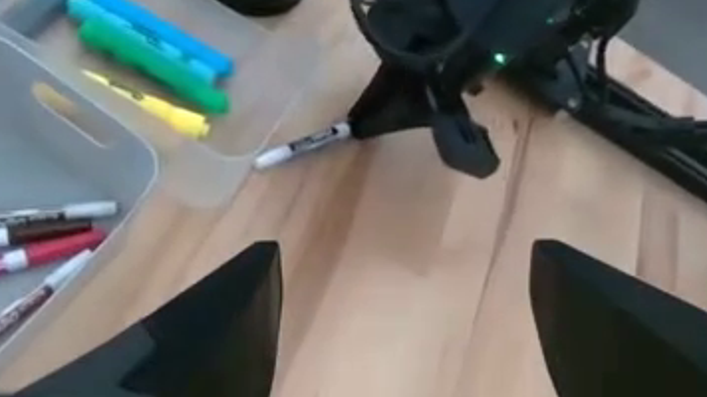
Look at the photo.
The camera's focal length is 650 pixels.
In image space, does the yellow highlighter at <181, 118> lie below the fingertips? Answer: no
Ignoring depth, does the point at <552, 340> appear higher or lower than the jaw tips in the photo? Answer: lower
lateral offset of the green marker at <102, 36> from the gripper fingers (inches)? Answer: 8 in left
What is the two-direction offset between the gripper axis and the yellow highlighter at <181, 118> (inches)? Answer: 5 in left, then 3 in down
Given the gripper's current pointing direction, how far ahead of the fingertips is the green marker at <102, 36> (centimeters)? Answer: 37 cm
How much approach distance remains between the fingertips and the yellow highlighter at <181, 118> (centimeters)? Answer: 34 cm
